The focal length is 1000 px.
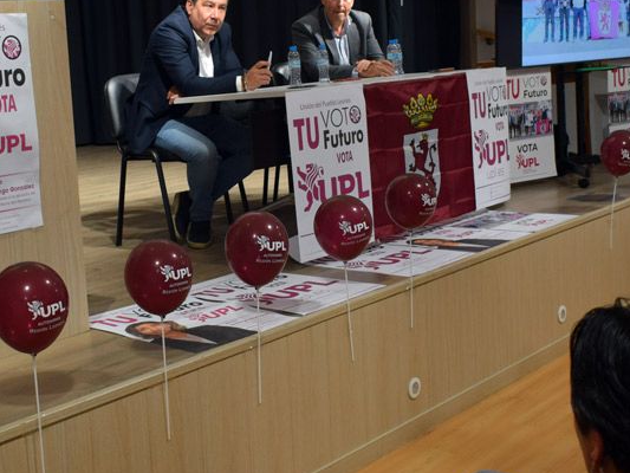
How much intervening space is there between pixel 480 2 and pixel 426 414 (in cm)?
547

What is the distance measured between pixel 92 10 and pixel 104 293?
6.81 m

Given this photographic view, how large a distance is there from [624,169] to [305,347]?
6.93ft

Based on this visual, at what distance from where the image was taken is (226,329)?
268cm

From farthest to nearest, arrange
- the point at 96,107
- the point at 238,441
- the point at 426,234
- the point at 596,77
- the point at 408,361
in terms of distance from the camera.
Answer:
1. the point at 96,107
2. the point at 596,77
3. the point at 426,234
4. the point at 408,361
5. the point at 238,441

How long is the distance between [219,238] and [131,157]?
1.75 ft

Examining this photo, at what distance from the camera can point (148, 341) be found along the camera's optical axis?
2652 mm

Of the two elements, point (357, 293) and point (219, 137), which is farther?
point (219, 137)

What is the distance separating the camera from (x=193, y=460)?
243 cm

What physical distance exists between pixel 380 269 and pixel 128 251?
1339 mm

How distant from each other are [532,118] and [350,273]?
6.23 ft

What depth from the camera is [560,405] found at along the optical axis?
11.2 feet

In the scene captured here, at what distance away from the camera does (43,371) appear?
2.42 m

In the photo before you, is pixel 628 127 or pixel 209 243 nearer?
pixel 209 243

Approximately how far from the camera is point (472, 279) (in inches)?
134

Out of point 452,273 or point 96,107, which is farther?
point 96,107

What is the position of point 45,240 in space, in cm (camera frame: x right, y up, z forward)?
(-70, -1, 259)

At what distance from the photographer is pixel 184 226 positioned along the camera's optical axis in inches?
173

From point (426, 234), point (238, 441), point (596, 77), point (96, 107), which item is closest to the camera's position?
point (238, 441)

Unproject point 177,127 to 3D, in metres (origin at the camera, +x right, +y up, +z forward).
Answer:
(-0.59, 0.47, 4.27)

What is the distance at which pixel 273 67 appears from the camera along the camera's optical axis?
17.6ft

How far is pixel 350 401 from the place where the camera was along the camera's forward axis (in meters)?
2.92

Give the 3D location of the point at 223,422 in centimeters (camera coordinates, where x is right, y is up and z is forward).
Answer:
(-23, -46, 252)
